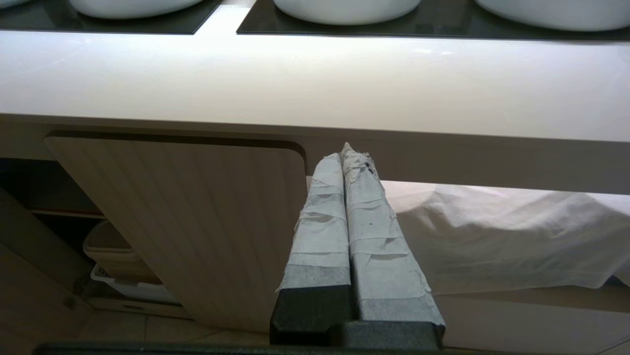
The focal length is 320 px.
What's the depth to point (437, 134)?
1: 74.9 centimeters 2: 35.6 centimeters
2
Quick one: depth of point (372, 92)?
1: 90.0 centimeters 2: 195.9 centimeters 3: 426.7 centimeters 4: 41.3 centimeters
4
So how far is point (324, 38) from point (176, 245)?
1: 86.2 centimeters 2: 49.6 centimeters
2
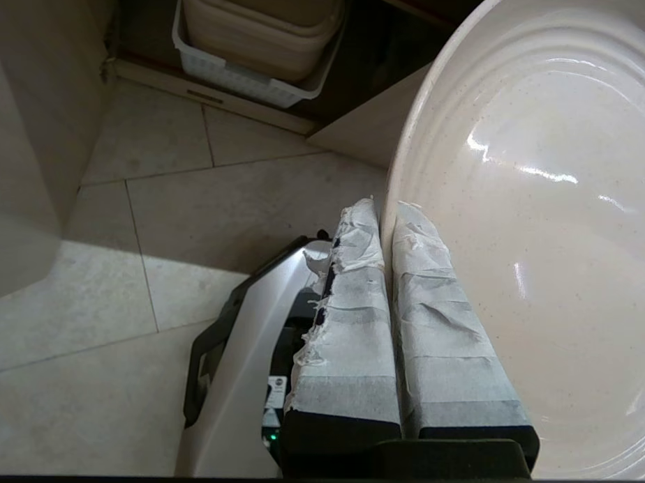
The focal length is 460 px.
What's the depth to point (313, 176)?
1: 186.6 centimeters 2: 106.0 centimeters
2
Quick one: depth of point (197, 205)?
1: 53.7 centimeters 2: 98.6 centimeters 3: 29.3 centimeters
2
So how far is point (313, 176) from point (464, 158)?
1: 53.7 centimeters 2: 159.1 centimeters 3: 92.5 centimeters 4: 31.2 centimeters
3
